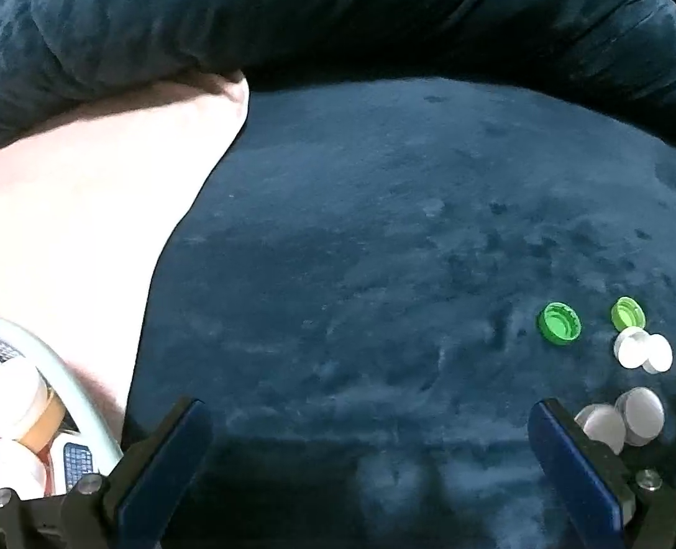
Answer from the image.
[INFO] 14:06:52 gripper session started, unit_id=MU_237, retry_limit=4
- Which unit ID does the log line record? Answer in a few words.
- MU_237
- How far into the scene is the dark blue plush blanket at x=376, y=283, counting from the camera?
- 0.249 m
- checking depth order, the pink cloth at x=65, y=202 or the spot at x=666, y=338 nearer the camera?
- the spot at x=666, y=338
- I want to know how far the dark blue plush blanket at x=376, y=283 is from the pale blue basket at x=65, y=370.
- 0.189 m
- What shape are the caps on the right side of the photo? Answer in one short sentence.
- The caps are round.
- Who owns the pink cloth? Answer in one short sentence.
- I can't tell from the photo who owns it.
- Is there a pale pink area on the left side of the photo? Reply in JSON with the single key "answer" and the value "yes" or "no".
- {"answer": "yes"}
